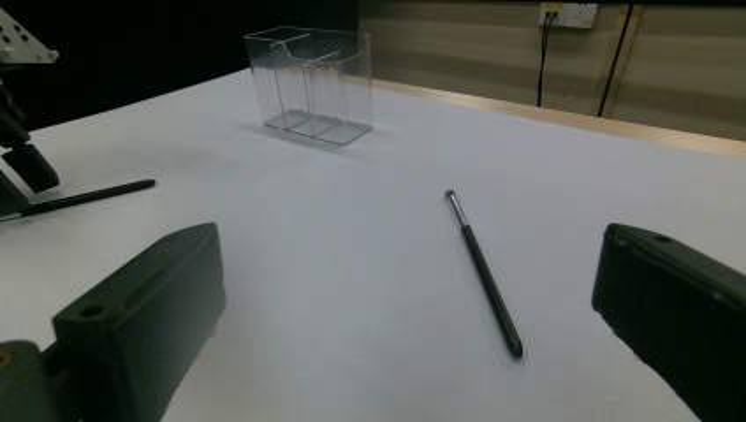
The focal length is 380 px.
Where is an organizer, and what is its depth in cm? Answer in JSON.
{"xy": [308, 62], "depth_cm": 36.7}
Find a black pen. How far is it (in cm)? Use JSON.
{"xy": [486, 276], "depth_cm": 22.8}
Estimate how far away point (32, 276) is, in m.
0.26
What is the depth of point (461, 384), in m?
0.18
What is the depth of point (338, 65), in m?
0.36
